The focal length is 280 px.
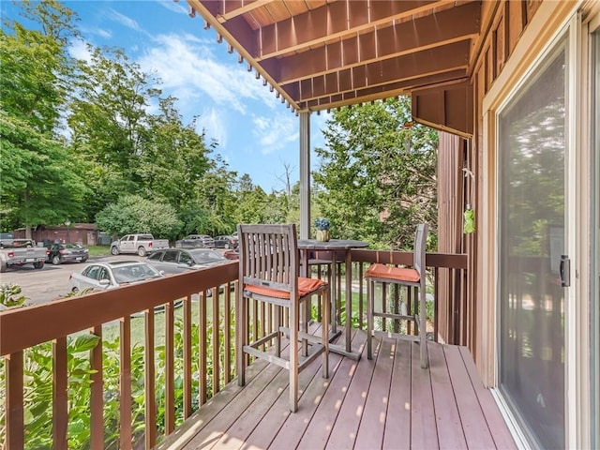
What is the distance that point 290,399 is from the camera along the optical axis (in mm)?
1776

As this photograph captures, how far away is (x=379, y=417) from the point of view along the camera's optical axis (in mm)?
1692

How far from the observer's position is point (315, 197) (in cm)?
759

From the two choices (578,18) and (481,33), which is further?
(481,33)

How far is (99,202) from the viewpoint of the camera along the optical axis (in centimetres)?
164

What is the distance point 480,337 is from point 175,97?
3.12 metres

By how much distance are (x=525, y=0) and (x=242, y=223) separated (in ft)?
6.51

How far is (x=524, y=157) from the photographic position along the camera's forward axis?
4.87ft

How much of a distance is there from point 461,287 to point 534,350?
4.98 ft

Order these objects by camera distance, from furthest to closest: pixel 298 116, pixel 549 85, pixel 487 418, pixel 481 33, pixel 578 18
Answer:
pixel 298 116 → pixel 481 33 → pixel 487 418 → pixel 549 85 → pixel 578 18

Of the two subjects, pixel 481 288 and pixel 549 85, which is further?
pixel 481 288

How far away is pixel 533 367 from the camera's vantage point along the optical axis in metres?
1.37

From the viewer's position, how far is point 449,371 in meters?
2.22

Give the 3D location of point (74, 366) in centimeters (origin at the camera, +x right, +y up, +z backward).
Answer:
(-100, -63, -124)

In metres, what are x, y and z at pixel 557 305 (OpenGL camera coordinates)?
(1.05, -0.33, -1.14)

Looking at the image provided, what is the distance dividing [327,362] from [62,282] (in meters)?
1.76

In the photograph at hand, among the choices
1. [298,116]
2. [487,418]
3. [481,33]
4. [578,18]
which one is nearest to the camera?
[578,18]

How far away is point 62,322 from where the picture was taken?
1097 millimetres

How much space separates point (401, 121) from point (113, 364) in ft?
26.1

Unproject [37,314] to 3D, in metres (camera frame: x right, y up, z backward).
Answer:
(-0.96, -0.33, -1.02)

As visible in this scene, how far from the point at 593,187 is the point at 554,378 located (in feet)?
2.63

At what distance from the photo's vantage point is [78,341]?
1.21m

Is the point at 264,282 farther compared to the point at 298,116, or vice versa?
the point at 298,116
